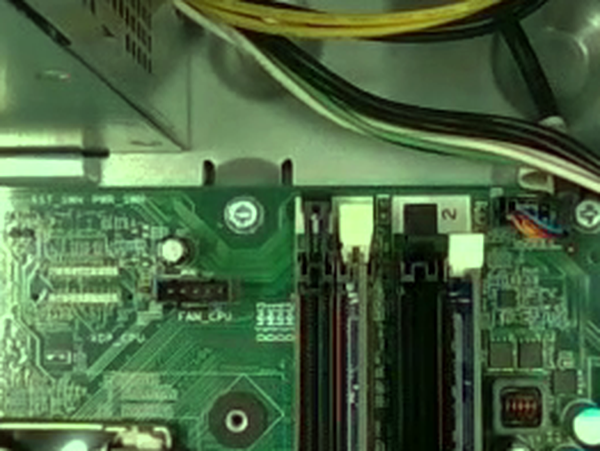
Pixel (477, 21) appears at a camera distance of 171 mm.
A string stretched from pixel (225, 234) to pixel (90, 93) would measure 59 mm.
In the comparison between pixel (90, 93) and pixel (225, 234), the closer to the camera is pixel (90, 93).
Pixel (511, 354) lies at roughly 187 mm from the camera.
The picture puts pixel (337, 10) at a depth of 205 mm.
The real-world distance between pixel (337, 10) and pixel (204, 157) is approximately 44 mm.
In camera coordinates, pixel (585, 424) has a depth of 180 mm.
